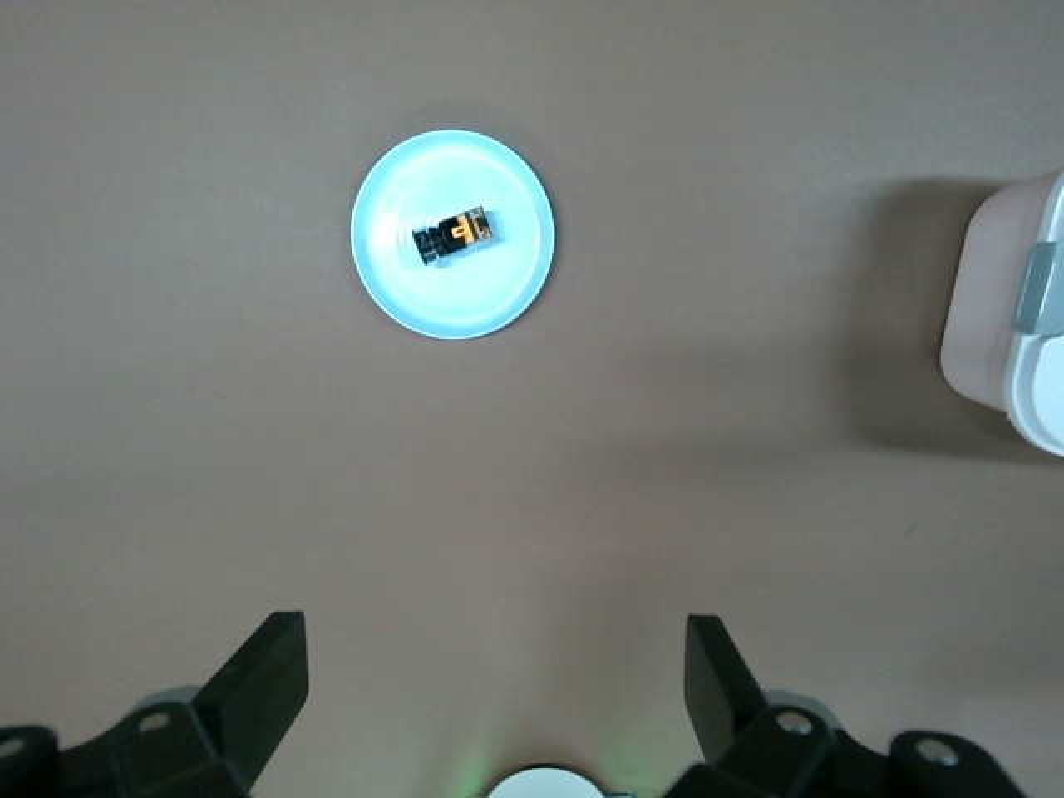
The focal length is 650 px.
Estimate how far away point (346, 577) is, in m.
0.67
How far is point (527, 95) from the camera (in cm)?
57.6
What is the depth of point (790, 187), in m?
0.59
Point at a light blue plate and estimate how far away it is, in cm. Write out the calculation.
Pixel: (444, 173)
Edges: (452, 130), (452, 338)
Size in pixels = 338 − 130 = 208 px
Actual size ≈ 18.5 cm
Depth = focal length × actual size ÷ size in pixels = 650 × 18.5 ÷ 208 = 57.8 cm
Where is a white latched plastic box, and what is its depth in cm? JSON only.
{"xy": [1003, 341], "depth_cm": 49.3}
